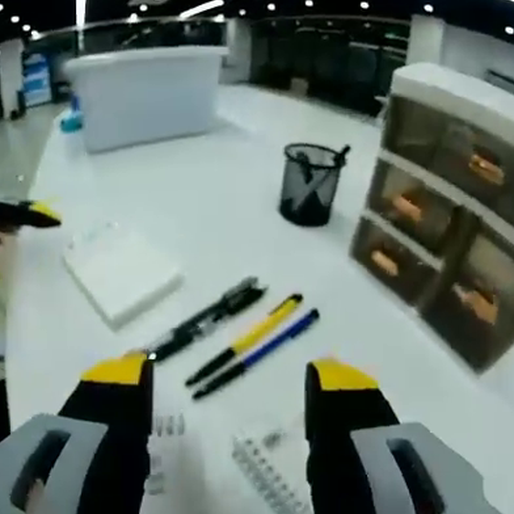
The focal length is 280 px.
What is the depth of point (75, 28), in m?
4.169
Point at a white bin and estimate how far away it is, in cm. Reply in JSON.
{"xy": [143, 92], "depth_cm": 56.6}
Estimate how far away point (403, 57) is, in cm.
354.5
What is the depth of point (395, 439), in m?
0.046
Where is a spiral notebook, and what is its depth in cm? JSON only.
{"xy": [266, 466], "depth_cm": 13.5}
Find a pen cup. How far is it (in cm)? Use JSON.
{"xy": [311, 184], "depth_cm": 34.4}
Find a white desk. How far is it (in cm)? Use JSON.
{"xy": [202, 197], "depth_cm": 44.0}
